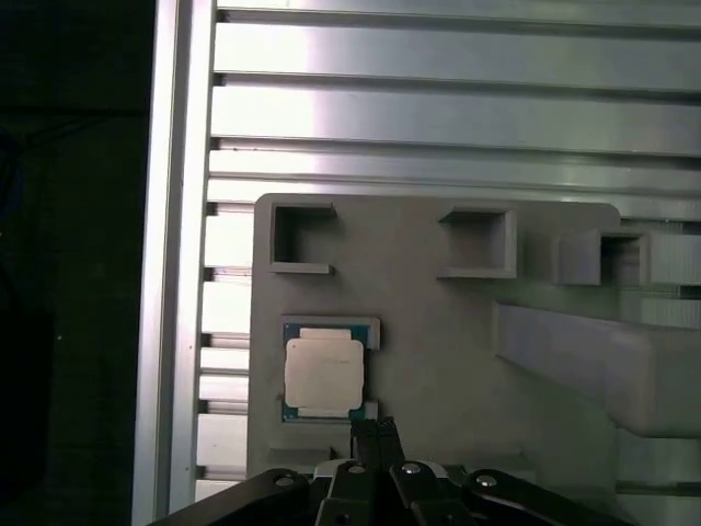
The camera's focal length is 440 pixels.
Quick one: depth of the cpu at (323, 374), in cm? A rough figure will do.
The depth is 24 centimeters.
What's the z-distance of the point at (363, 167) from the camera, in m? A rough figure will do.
That's 0.27 meters.
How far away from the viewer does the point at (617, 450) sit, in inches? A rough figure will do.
About 10 inches.
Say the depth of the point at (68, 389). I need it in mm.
About 1100 millimeters.
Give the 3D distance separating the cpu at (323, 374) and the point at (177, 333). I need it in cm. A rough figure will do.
They're about 9 centimeters apart.
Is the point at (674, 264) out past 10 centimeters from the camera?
Yes.
